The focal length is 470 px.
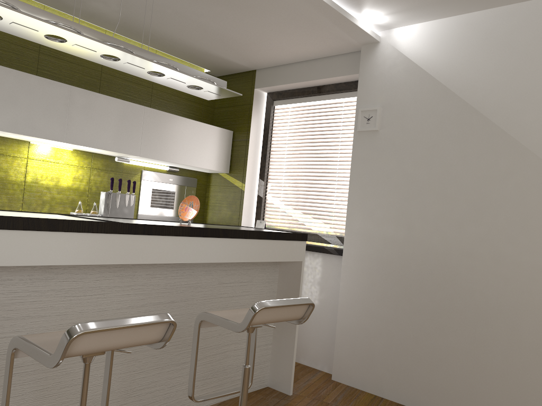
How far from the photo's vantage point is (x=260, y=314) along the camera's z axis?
6.84ft

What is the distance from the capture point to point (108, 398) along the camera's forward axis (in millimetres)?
1908

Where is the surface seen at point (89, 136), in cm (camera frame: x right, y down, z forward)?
(-140, -52, 362)

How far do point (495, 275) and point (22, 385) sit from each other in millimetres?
2707

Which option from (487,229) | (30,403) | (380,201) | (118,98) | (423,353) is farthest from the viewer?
(118,98)

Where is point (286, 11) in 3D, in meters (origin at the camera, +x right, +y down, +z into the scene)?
(0.11, -1.34, 3.28)

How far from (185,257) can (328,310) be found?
1.78m

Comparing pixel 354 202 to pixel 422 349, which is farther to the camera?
pixel 354 202

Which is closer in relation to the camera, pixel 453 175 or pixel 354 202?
pixel 453 175

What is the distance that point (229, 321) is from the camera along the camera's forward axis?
2.12 metres

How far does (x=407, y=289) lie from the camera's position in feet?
11.0

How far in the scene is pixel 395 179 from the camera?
3.48m

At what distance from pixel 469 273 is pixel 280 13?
2194 mm

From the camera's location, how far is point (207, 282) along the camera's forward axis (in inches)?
114

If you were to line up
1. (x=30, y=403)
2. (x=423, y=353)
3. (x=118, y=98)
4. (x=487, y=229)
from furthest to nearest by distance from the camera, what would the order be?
(x=118, y=98) > (x=423, y=353) > (x=487, y=229) > (x=30, y=403)

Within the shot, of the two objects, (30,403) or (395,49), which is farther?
(395,49)

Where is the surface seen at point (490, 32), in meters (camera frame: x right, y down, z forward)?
(1.46, -1.14, 3.12)

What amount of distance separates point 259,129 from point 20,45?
2183mm

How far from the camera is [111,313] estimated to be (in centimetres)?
241

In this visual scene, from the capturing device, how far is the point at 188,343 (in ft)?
9.24

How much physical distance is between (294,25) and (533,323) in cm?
257

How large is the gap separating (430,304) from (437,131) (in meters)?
1.21

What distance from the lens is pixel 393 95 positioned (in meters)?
3.55
